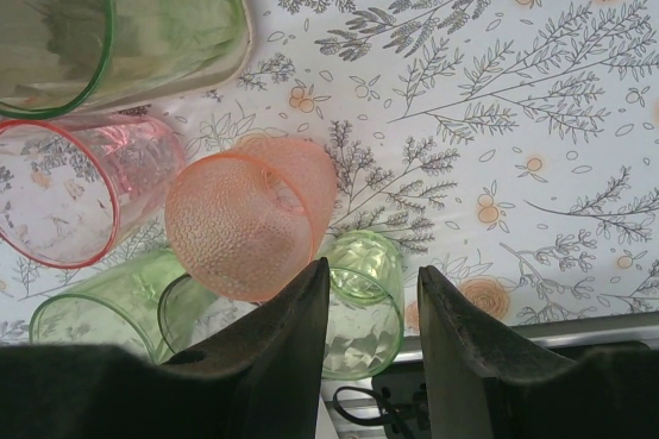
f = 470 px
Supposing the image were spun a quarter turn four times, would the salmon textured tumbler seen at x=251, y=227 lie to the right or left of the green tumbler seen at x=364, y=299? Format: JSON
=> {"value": "left"}
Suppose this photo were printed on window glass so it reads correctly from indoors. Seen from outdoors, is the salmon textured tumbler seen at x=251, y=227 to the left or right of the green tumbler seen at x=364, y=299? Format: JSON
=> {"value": "right"}
